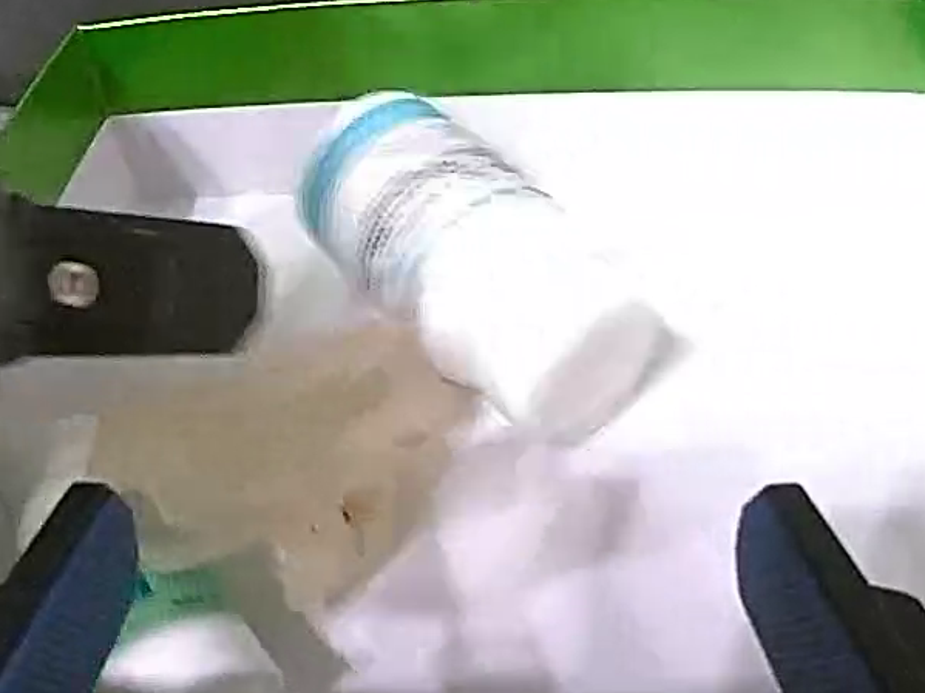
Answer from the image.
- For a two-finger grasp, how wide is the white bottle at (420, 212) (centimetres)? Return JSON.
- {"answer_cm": 4.4}
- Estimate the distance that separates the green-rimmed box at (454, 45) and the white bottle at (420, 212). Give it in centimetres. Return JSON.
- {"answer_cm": 6.4}
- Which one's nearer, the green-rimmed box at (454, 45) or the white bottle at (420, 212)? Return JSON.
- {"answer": "white bottle"}
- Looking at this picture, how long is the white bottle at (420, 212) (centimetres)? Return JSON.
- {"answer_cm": 10.5}
